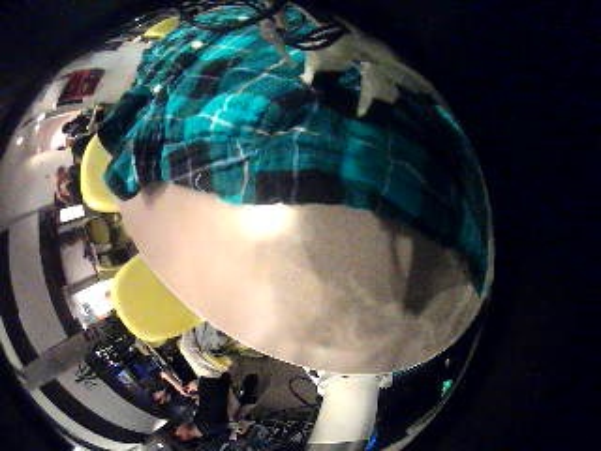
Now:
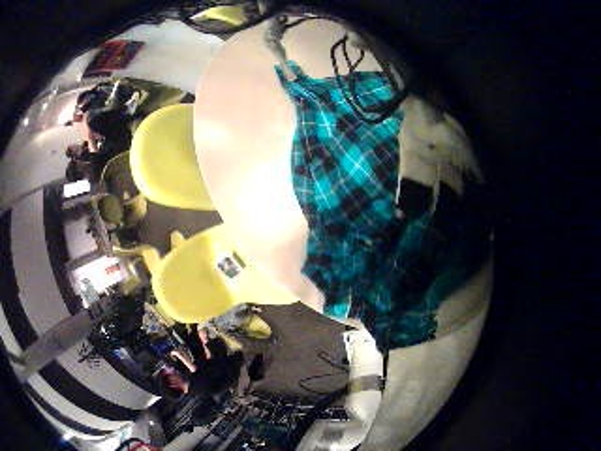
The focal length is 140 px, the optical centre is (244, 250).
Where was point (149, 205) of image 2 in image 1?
hidden
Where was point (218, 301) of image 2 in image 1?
[183, 317]
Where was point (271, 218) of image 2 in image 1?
hidden
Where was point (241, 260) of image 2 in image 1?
hidden
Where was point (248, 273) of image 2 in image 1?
hidden
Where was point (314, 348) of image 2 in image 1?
hidden
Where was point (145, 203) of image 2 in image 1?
hidden
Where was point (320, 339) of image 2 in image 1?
hidden
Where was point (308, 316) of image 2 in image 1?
hidden
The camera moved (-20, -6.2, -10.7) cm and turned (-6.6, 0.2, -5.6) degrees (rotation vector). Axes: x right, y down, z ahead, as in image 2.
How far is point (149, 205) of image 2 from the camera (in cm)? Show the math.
Same point in image 1: hidden, so can't triangulate
Estimated depth ≈ 207.2 cm
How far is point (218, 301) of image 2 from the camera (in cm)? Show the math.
Same point in image 1: (183, 317)
Lens distortion: too large to triangulate
Estimated depth ≈ 80.1 cm
